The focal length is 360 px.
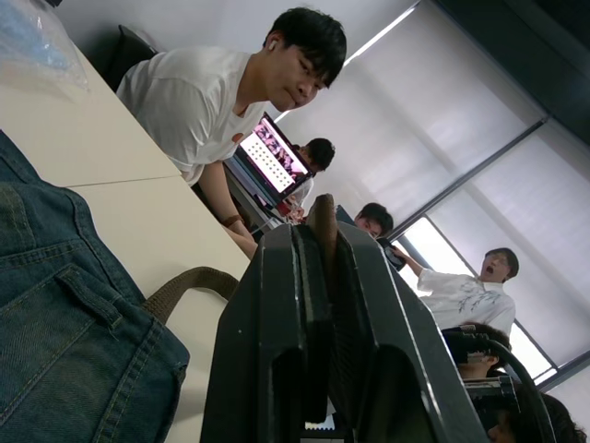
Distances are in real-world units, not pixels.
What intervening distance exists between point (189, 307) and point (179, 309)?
0.045 feet

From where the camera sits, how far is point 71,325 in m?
0.221

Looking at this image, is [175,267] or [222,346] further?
[175,267]

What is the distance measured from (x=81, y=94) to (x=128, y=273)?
0.289 metres

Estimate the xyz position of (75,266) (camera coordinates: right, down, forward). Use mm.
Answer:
(-151, 30, 248)

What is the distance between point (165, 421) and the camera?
0.760 feet

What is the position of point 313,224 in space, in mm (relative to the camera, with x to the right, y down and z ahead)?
(4, 1, 80)

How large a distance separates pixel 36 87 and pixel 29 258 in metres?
0.254

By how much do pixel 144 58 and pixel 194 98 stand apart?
28.4cm

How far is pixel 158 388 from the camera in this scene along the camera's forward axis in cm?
24.1

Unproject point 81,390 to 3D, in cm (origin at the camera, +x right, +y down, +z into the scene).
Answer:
(-11.8, 9.4, 20.0)

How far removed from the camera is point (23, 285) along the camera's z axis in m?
0.209

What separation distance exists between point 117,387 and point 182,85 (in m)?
0.723

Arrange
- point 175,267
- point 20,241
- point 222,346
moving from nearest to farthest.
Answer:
point 222,346 < point 20,241 < point 175,267

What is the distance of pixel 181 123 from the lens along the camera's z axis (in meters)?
0.817

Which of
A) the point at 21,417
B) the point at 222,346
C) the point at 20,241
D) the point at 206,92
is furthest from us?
the point at 206,92

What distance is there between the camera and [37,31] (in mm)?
402

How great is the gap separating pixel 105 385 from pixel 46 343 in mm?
41

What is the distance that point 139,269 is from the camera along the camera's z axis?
31.2 cm

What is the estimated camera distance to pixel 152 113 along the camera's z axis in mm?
809

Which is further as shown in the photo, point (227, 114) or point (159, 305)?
point (227, 114)

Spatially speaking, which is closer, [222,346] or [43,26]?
[222,346]

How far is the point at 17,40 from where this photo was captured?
37.8cm
